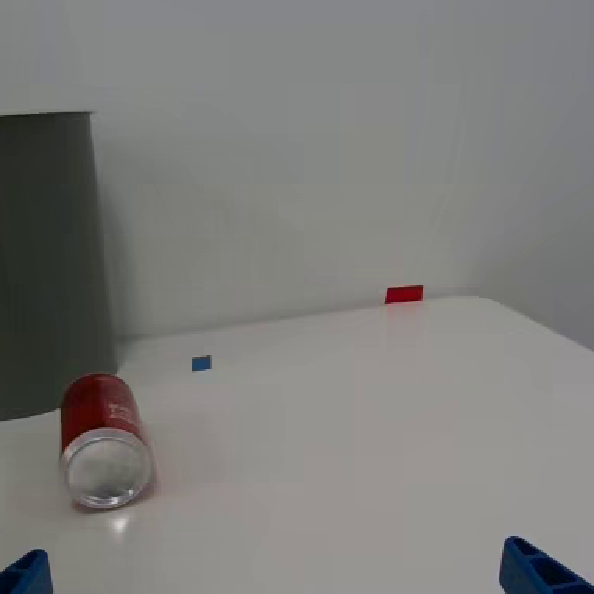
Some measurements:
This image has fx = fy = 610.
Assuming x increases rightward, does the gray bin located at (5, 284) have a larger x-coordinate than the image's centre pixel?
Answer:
no
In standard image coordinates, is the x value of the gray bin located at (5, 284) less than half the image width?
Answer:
yes
